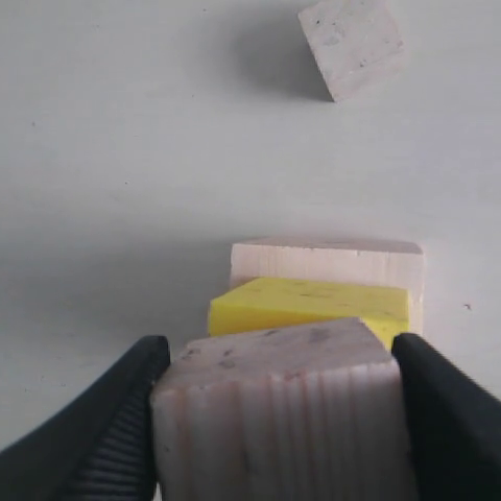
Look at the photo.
In the picture, would the yellow cube at (x=267, y=303) be moved right or left to get to the smallest cube at (x=353, y=36)?
A. right B. left
A
Is the yellow cube at (x=267, y=303) positioned nearer to the camera than the smallest cube at (x=353, y=36), or farther away from it? Pick closer or farther.
A. farther B. closer
B
Going by the picture alone, is the smallest cube at (x=353, y=36) up or down from the yellow cube at (x=267, y=303)? Pick one.
A. up B. down
A
